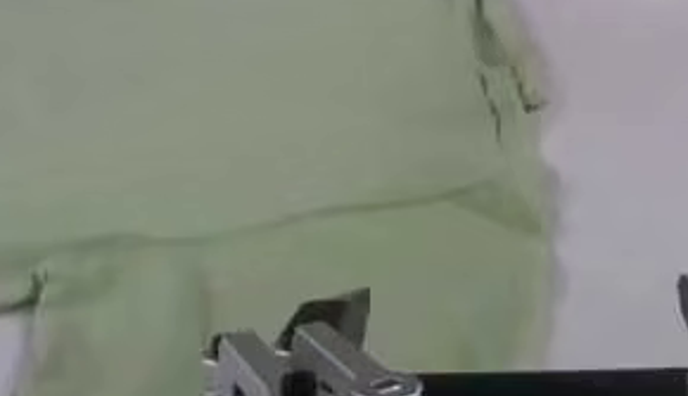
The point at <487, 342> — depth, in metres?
0.285
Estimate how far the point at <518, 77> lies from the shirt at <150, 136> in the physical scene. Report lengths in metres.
0.204
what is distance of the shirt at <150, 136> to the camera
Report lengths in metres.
0.426
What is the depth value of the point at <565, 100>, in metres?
0.430
